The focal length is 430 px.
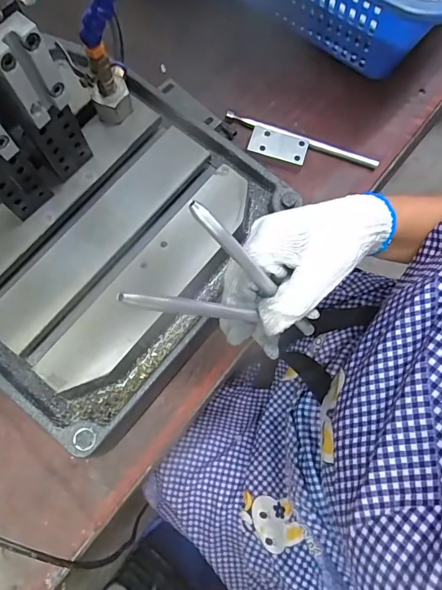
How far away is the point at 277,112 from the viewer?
1.523 ft

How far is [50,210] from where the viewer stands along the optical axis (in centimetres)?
36.0

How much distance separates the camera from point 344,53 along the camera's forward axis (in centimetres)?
44.5

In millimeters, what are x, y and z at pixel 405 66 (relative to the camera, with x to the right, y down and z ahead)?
(192, -238, 445)

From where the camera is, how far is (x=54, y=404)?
35.0 centimetres

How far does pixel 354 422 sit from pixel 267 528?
17.9 centimetres

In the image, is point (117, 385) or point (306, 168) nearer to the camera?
point (117, 385)

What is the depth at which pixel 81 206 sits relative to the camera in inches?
14.72

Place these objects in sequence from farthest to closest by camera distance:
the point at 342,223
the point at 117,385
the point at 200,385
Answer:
the point at 200,385, the point at 117,385, the point at 342,223

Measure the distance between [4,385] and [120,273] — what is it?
0.417 ft

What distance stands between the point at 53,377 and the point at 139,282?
98 mm

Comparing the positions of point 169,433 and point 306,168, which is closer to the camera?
point 169,433

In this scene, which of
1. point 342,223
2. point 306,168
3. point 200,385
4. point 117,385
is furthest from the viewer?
point 306,168

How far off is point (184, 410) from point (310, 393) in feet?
0.383

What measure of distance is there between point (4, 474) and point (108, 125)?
12.66 inches

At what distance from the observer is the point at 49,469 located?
0.375m

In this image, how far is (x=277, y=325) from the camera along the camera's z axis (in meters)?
0.274

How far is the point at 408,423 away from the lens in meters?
0.245

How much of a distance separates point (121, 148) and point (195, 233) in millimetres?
106

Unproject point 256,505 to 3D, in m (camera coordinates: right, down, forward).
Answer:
(0.034, 0.199, 0.403)

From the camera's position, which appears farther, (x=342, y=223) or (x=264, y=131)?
(x=264, y=131)

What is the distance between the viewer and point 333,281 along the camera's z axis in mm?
281

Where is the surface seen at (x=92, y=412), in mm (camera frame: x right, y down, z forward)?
(-105, 96, 349)
